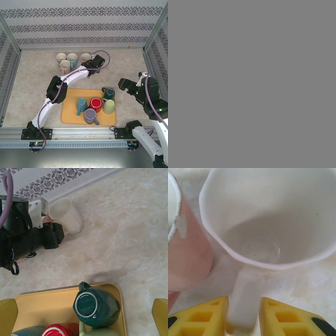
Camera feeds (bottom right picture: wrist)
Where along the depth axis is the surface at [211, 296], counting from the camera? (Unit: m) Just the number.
0.164

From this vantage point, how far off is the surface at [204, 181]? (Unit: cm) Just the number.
22.0

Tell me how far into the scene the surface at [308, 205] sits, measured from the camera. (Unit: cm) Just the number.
10.0

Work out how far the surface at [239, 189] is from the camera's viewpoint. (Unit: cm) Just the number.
9.9

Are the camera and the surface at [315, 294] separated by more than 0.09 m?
yes

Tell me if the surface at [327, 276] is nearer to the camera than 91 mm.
no

